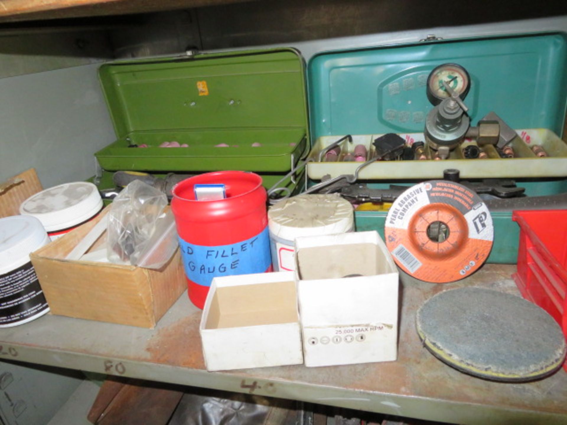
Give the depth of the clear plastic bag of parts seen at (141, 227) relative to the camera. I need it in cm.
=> Roughly 59.0 centimeters
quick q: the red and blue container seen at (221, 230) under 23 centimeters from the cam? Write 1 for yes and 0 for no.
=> 0
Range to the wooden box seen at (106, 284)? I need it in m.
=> Roughly 0.524 meters
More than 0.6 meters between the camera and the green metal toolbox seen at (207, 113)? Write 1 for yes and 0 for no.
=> 1
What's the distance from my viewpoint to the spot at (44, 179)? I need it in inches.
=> Roughly 28.0 inches
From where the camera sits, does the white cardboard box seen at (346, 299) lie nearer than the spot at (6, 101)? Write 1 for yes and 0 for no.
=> 1
